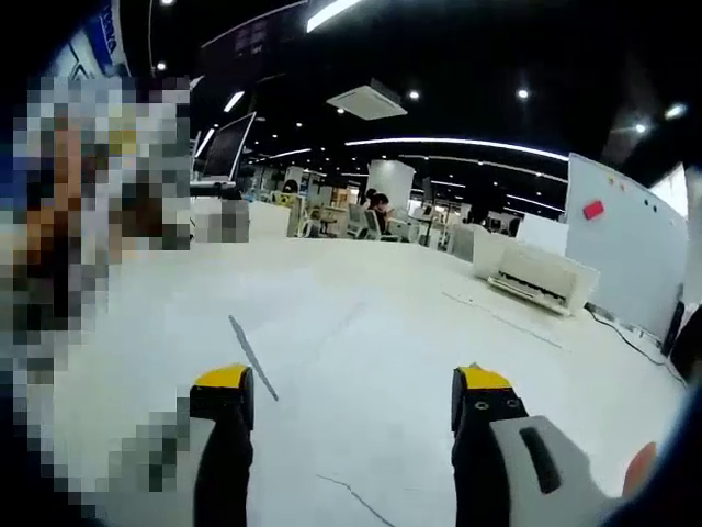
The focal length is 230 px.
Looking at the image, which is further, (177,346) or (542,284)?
(542,284)

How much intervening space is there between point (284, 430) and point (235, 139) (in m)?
0.807

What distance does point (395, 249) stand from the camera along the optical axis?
0.822 meters

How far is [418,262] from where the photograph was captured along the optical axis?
678 mm

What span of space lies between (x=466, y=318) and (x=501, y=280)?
15.27 inches

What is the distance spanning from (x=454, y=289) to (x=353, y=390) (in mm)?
388

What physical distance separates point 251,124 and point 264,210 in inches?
56.04

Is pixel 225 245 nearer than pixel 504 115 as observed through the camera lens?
Yes

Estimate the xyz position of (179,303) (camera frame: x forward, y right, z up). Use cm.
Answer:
(20.0, -19.1, -4.1)

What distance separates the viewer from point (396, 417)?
13.0 centimetres

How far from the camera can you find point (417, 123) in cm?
363.7

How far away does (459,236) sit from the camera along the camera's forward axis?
230.4 cm

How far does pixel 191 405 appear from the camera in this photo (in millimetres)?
59

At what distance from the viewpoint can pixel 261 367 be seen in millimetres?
153

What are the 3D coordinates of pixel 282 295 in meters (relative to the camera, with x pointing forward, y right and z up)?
(0.287, -0.090, -0.037)

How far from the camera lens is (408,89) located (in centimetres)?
255.5

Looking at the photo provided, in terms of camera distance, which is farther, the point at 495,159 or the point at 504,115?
the point at 495,159

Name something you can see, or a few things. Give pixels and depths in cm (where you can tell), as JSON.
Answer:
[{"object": "hanging monitor", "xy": [227, 146], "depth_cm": 64.0}, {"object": "ceiling vent", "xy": [368, 102], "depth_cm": 277.8}, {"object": "whiteboard", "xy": [627, 247]}]
